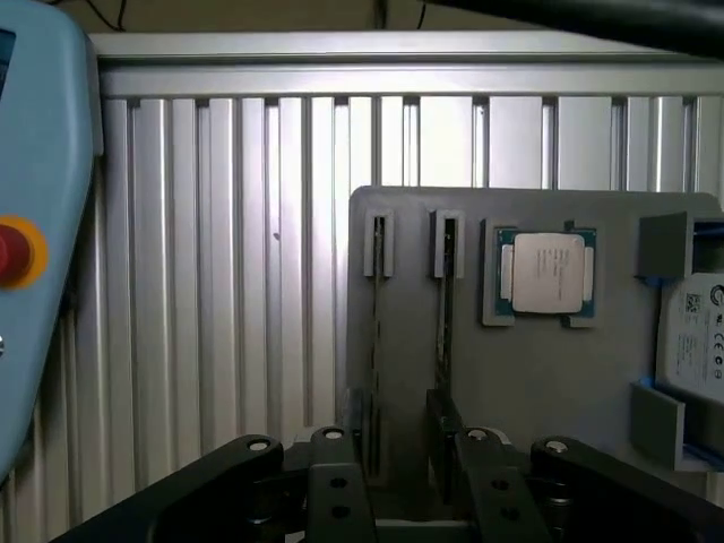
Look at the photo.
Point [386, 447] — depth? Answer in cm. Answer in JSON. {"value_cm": 24.3}
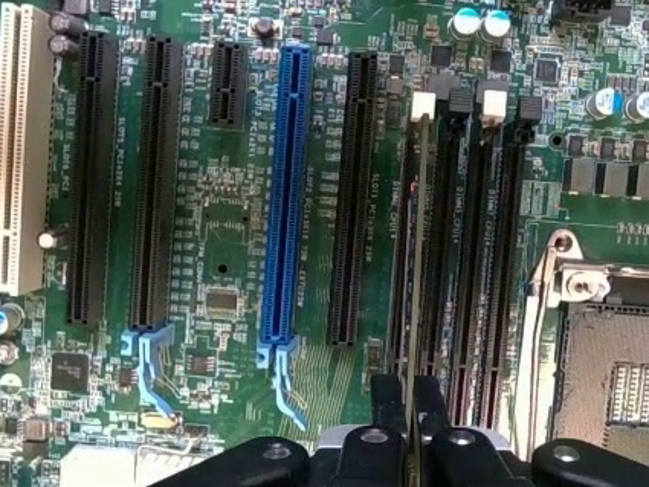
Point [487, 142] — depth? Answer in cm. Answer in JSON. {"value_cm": 18.1}
